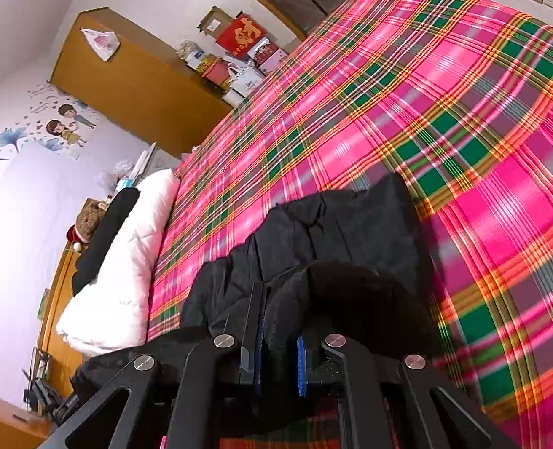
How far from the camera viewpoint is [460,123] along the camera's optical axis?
0.286m

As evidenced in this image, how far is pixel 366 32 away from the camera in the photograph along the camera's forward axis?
55.4 cm

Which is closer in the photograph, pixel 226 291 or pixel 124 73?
pixel 226 291

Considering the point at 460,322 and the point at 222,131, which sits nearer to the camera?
the point at 460,322

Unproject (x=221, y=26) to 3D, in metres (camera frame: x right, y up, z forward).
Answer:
(-0.519, 1.885, 1.880)

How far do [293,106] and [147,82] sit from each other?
1.907 meters

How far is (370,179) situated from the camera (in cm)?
39.3

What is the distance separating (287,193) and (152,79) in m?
2.116

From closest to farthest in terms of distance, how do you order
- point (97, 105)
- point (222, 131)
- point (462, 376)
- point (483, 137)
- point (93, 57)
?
point (462, 376)
point (483, 137)
point (222, 131)
point (93, 57)
point (97, 105)

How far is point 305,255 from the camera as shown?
31.0 cm

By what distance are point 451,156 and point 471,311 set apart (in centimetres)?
20.9

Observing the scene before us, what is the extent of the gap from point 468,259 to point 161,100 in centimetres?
249.2

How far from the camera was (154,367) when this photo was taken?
0.210 ft

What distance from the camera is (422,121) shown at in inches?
13.60

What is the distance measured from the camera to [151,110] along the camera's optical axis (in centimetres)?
206.7

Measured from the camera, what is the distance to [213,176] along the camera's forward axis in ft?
3.025

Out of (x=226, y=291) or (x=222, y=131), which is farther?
(x=222, y=131)

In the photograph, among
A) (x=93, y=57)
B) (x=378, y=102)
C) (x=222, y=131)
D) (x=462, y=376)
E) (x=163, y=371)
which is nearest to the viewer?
(x=163, y=371)

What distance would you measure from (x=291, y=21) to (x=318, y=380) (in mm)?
2897

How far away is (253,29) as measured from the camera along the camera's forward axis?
1.916 meters

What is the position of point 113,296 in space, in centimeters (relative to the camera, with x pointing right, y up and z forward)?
(-61.6, -27.1, 81.0)

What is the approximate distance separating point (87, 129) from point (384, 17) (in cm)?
244.5

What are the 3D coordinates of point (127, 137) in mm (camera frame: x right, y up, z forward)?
(-1467, 863, 2146)
